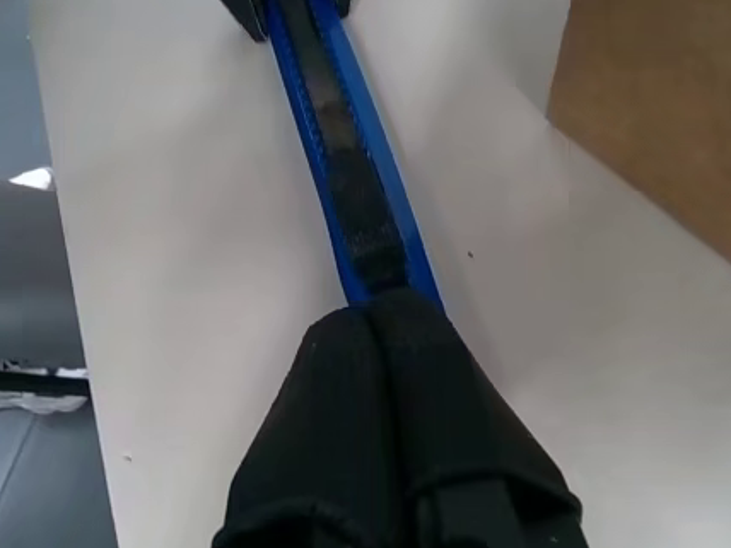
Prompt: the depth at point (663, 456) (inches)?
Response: About 4.3 inches

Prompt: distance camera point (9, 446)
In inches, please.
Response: About 33.2 inches

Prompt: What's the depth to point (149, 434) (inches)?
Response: About 4.8 inches

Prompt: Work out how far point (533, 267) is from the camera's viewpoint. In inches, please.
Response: About 4.8 inches

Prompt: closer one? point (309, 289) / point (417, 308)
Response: Point (417, 308)

